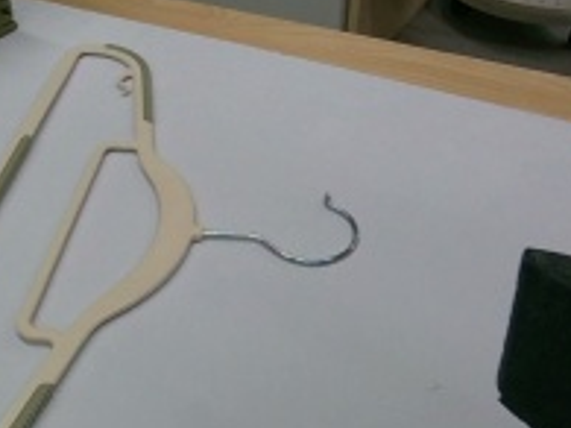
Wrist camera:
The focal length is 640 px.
which of point (455, 77) and point (546, 192) does the camera see from farther away -> Point (455, 77).
Quick sanity check: point (60, 218) more than 200 millimeters out from the camera? -> Yes.
Would you say point (183, 241) lies more than 200 millimeters from where the camera is? -> Yes.
Depth to point (311, 244), please. I need it in millimeters. -> About 322 millimeters.
Any idea how far point (311, 244) is from point (546, 192), in millimeters? -> About 127 millimeters.
